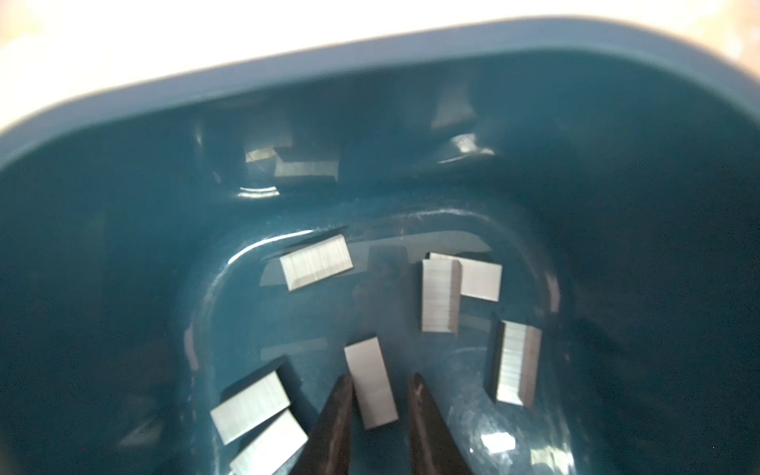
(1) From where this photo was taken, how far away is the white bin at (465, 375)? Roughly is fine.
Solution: No white bin in view, so I can't say.
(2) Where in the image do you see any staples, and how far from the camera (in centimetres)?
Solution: (317, 267), 10 centimetres
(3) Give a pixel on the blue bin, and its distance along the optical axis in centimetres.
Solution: (370, 57), 4 centimetres
